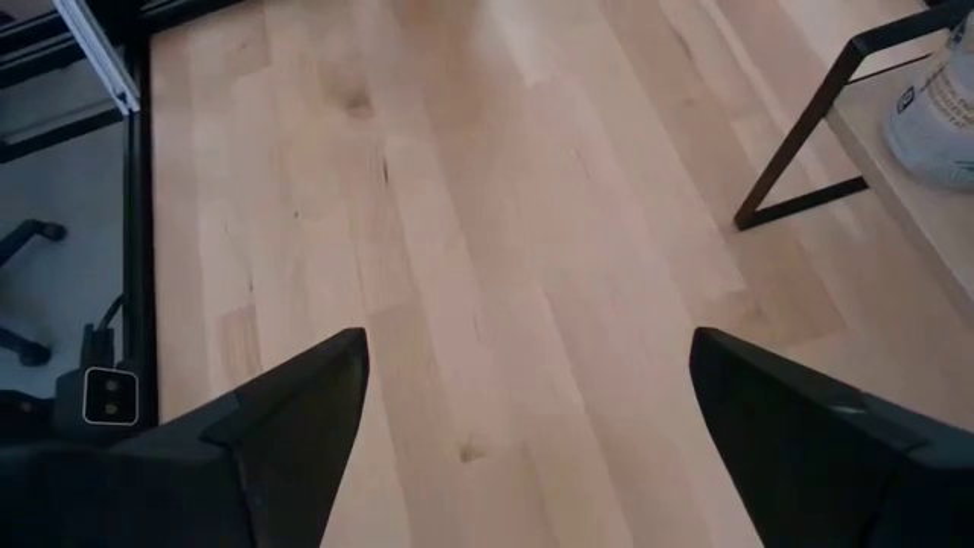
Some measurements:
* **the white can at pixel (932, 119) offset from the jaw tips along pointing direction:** 11 centimeters.
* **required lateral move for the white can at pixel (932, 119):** Right.
